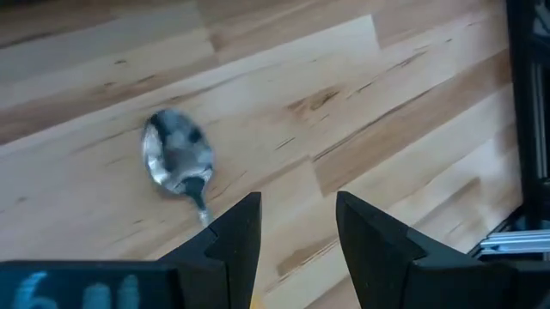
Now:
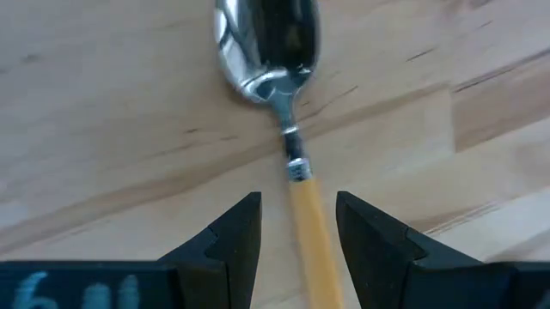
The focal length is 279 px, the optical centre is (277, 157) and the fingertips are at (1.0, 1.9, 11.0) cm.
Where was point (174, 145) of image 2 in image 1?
[127, 233]
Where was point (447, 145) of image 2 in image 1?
[316, 194]
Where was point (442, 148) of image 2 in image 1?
[312, 197]
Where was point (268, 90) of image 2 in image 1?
[186, 184]
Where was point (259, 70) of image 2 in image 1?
[177, 173]
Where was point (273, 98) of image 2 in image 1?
[190, 189]
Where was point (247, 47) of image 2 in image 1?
[167, 161]
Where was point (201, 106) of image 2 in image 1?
[141, 205]
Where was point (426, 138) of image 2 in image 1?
[300, 193]
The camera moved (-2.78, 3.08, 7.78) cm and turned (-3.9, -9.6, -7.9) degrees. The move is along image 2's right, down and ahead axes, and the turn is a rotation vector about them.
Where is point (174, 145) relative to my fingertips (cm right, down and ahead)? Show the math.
Match in image 1: (127, 233)
Lens distortion: small
With the camera's turn undone = (127, 233) rotated by (3.9, 9.6, 7.9) degrees = (177, 192)
Parallax in y = 192 - 145 = 47 px
Pixels from centre = 192 - 157 = 35 px
Depth = (focal length · move down - pixels from centre · move ahead) / parallax = (279 · 3.08 - 35 · 7.78) / 47 = (859.32 - 272.3) / 47 = 587.02 / 47 = 12.5 cm
Right of the camera = (x - centre x) · depth / focal length = (174 - 277) · 12.5 / 279 = -4.6 cm
Down from the camera = (y - centre y) · depth / focal length = (145 - 157) · 12.5 / 279 = -0.5 cm
From the fingertips = (right, down, depth) - fingertips = (-4.6, -0.5, 12.5) - (1.0, 1.9, 11.0) = (-5.6, -2.4, 1.5) cm
Between the fingers? no
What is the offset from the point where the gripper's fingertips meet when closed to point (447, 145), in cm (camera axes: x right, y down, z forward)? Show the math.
Match in image 1: (316, 194)
Lens distortion: small
With the camera's turn undone = (316, 194) rotated by (3.9, 9.6, 7.9) degrees = (360, 184)
Parallax in x = 360 - 447 = -87 px
Pixels from centre = 360 - 277 = 83 px
Depth = (focal length · move right - pixels from centre · move ahead) / parallax = (279 · (-2.78) - 83 · 7.78) / (-87) = (-775.62 - 645.74) / (-87) = -1421.36 / (-87) = 16.3 cm
Right of the camera = (x - centre x) · depth / focal length = (447 - 277) · 16.3 / 279 = 9.9 cm
Down from the camera = (y - centre y) · depth / focal length = (145 - 157) · 16.3 / 279 = -0.7 cm
From the fingertips = (right, down, depth) - fingertips = (9.9, -0.7, 16.3) - (1.0, 1.9, 11.0) = (8.9, -2.6, 5.3) cm
Between the fingers? no
